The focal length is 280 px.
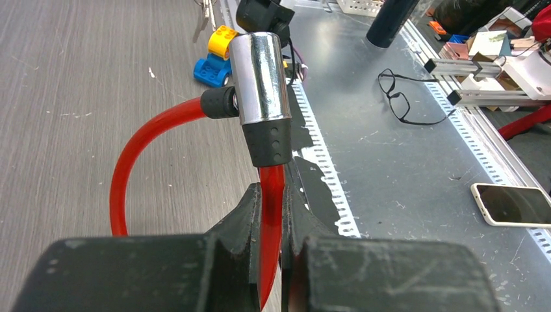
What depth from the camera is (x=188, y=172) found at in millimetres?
406

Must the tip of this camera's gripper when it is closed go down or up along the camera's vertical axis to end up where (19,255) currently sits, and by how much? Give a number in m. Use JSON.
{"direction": "down", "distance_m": 0.089}

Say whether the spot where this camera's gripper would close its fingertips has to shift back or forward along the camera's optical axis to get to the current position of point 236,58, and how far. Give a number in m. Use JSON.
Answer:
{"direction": "back", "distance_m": 0.024}

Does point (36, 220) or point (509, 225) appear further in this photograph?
point (509, 225)

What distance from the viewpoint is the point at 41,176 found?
353 millimetres

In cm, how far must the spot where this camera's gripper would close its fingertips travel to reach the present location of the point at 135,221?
27.2

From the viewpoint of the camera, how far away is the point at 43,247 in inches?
12.24

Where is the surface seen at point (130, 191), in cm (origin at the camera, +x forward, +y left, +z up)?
(37.0, 19.1, -4.6)

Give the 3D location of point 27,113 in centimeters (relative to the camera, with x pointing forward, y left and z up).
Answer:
(39.4, 35.2, 6.2)

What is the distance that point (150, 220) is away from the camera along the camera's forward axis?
0.35m

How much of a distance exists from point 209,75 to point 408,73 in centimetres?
49.1

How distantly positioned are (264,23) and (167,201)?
309 millimetres

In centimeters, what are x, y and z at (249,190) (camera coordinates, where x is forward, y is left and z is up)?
(13.3, 1.2, -1.6)

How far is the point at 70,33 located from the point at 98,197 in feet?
1.11

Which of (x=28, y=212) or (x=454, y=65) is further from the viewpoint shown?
(x=454, y=65)

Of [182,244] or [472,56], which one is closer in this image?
[182,244]

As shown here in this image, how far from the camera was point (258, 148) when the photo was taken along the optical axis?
0.420ft

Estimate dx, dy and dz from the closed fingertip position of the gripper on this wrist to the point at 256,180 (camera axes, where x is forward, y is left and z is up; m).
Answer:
(0.277, 0.026, -0.017)

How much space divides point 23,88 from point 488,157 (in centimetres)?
85.0

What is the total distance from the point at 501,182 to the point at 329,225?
0.40 m

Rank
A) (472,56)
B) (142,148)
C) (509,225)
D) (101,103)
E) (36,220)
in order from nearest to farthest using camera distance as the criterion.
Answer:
(142,148), (36,220), (101,103), (509,225), (472,56)

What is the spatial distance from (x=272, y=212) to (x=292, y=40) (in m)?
0.59

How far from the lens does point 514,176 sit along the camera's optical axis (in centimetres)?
57.3

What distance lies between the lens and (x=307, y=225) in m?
0.09

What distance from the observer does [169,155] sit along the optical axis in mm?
413

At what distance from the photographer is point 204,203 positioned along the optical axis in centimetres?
38.6

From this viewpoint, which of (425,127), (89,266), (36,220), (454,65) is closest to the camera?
(89,266)
